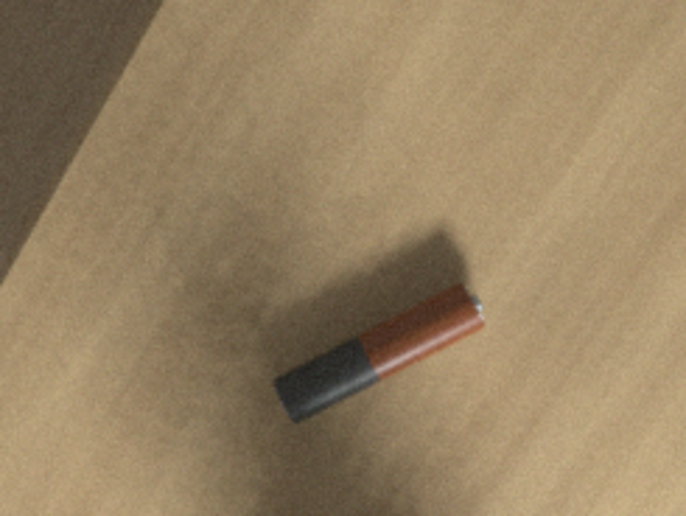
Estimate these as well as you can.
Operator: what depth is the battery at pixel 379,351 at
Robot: 10 in.
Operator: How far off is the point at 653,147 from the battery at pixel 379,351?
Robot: 3 in.
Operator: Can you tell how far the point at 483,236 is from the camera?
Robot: 10 in.
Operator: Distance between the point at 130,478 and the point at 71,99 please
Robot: 36 in.
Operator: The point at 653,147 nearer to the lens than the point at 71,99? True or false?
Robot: True.
